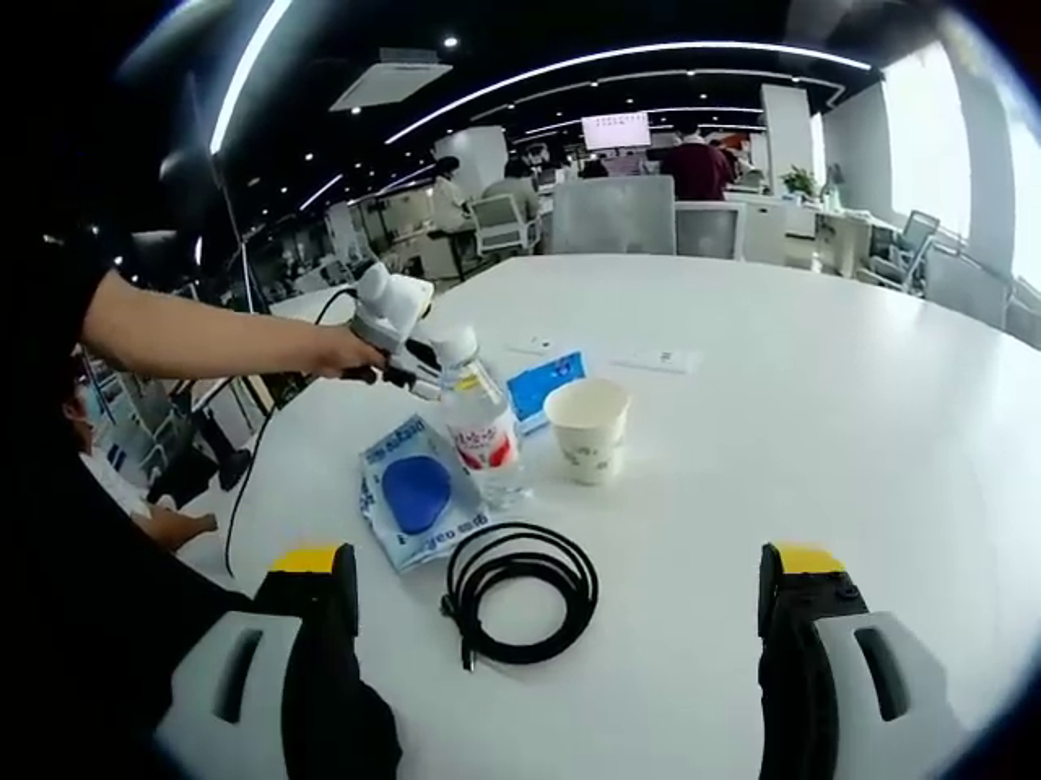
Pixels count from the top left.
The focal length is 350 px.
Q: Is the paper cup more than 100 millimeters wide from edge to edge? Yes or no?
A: No
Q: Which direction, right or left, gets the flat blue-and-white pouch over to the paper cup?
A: right
